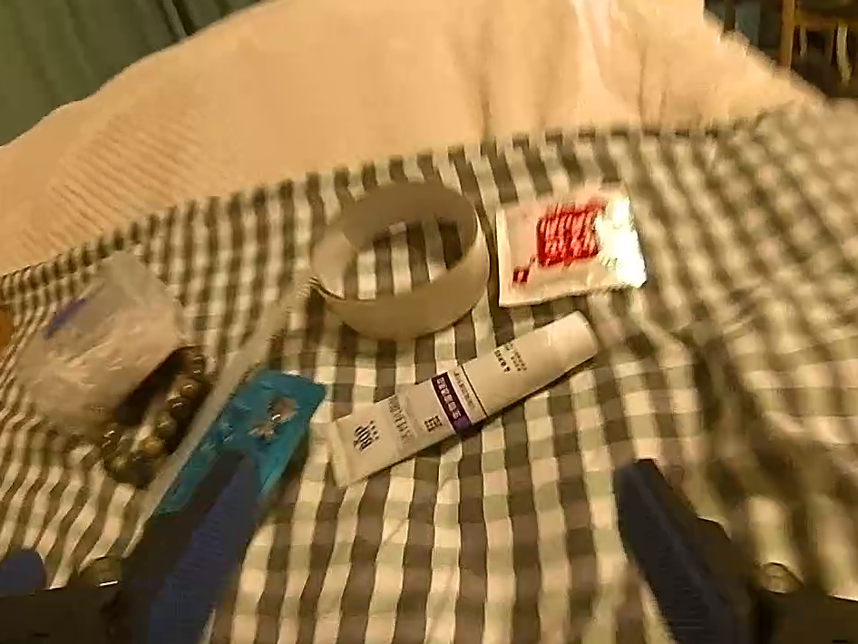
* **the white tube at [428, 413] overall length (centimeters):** 11
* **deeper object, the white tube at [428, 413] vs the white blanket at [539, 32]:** white blanket
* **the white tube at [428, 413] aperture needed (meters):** 0.02
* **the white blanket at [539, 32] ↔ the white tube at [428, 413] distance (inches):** 13
